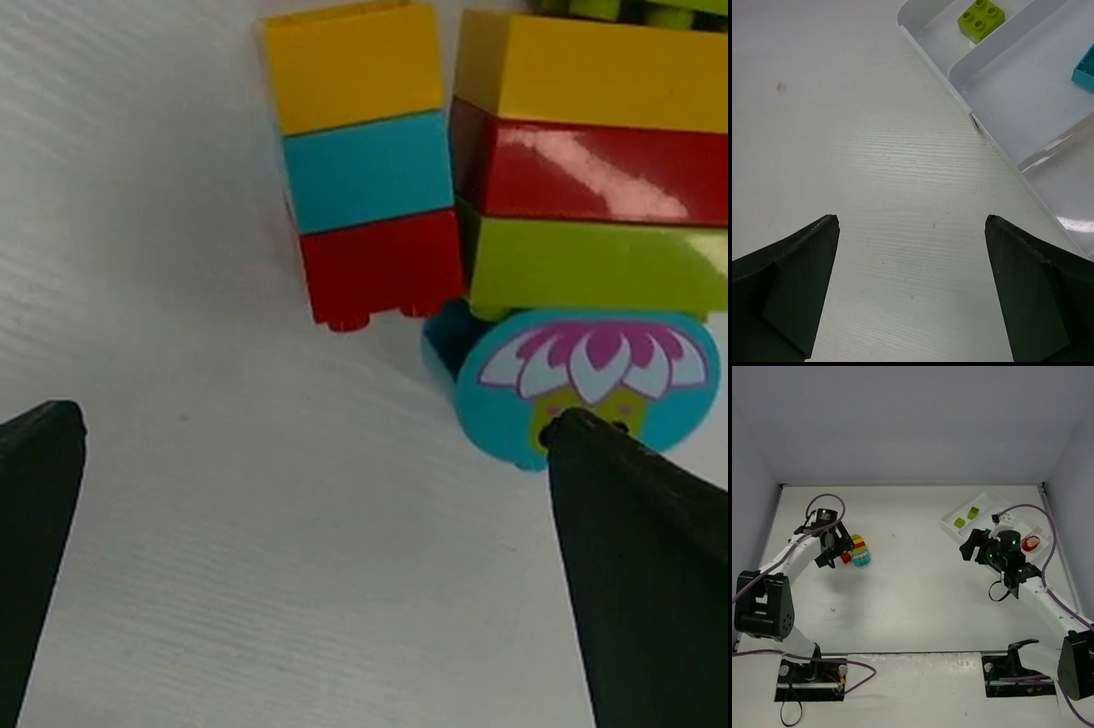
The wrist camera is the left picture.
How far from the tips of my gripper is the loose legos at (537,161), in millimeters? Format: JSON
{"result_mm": 68}

